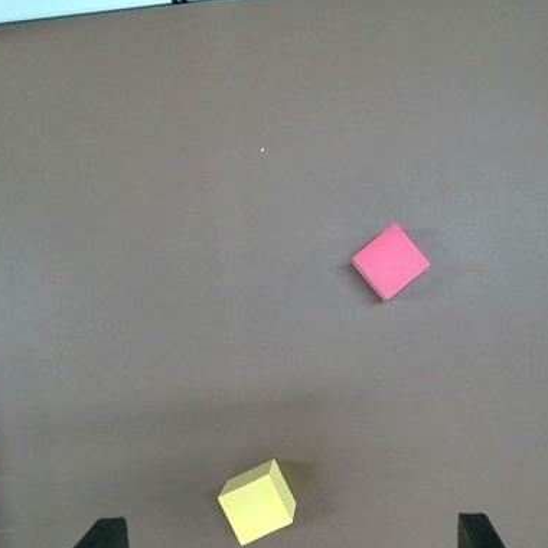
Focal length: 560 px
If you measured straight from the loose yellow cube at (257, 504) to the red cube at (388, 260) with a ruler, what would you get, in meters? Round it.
About 0.30m.
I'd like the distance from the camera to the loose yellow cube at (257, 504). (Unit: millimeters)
About 600mm.
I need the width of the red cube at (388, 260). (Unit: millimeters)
About 64mm.
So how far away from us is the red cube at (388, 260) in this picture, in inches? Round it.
About 23in.
